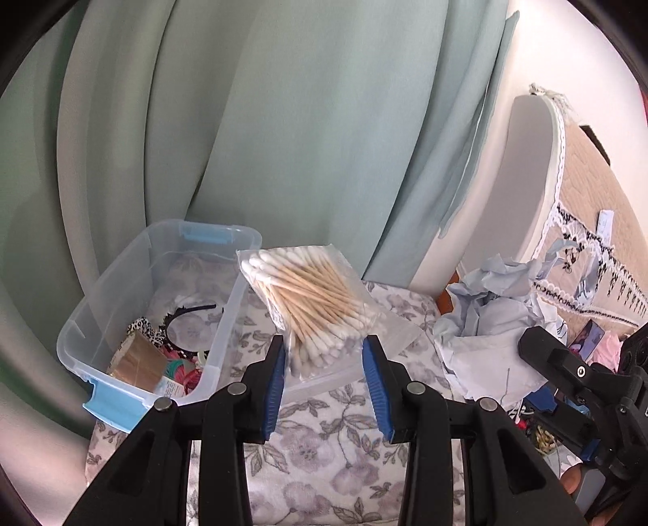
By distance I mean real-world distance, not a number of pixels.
- distance point [412, 98] to point [194, 367]: 0.533 metres
- distance point [179, 174] to point [357, 346]: 0.422 metres
- distance point [238, 155] to point [215, 132]: 0.064 metres
